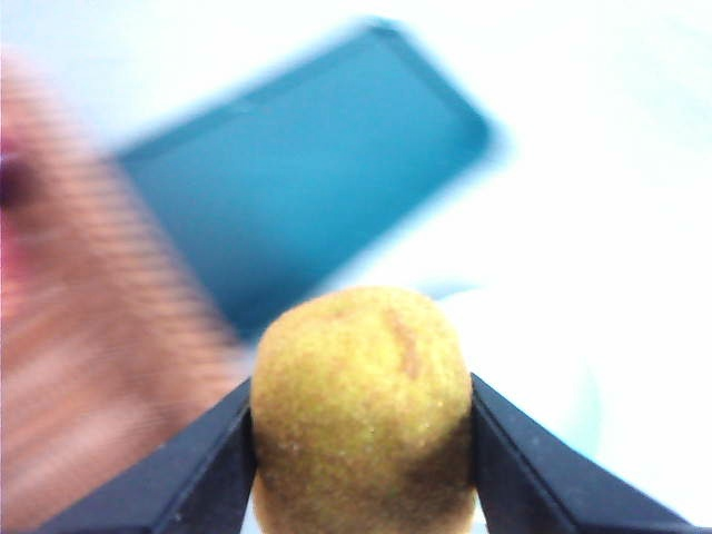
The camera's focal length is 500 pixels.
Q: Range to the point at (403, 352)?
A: approx. 3.9 inches
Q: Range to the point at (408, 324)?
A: approx. 4.1 inches
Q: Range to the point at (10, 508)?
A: approx. 9.7 inches
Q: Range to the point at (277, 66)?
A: approx. 15.2 inches
